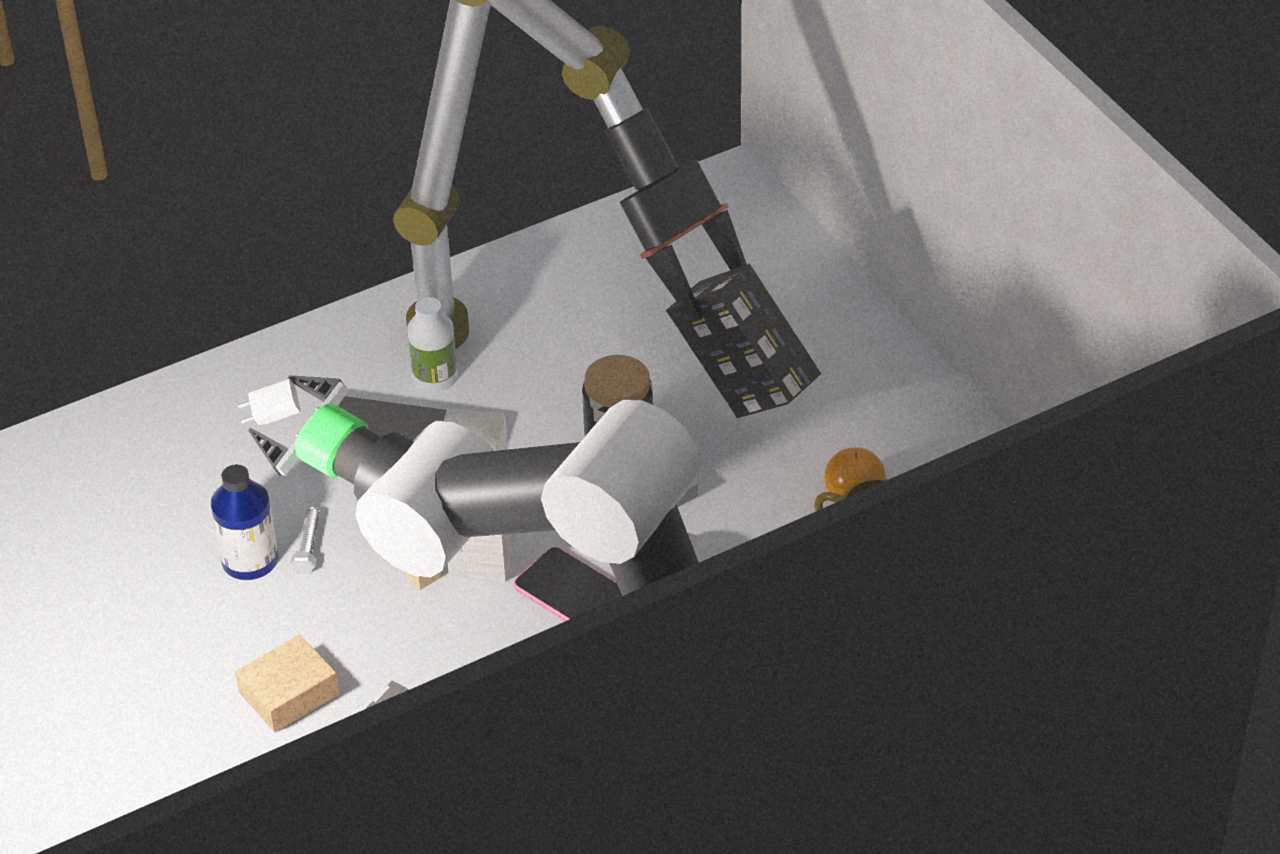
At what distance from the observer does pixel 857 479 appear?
326.7 cm

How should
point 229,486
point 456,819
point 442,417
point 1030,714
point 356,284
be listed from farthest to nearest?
point 356,284, point 442,417, point 229,486, point 1030,714, point 456,819

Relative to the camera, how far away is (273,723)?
309.3cm

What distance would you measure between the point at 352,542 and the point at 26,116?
6.875 feet

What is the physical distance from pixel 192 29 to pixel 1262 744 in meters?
2.372

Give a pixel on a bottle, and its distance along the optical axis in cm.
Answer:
[243, 525], 319.2 cm

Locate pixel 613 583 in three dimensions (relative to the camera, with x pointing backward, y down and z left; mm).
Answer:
(-3231, 174, 29)

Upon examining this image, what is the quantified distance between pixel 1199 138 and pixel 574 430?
6.504 feet

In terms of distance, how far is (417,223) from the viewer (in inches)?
132.25

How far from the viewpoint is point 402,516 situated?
286.6 cm

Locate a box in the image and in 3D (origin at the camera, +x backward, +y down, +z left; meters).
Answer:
(287, 683), at (-3.103, 0.273, 0.375)

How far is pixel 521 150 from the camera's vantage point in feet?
16.520

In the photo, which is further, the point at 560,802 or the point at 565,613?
the point at 565,613

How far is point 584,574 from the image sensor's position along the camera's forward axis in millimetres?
3241

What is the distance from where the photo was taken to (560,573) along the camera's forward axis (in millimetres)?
3243

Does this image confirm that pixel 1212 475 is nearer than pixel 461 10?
Yes

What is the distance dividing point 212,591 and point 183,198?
183.7 cm

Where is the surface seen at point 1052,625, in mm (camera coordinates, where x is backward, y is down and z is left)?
(-2849, 194, -403)

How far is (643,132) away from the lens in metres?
3.244
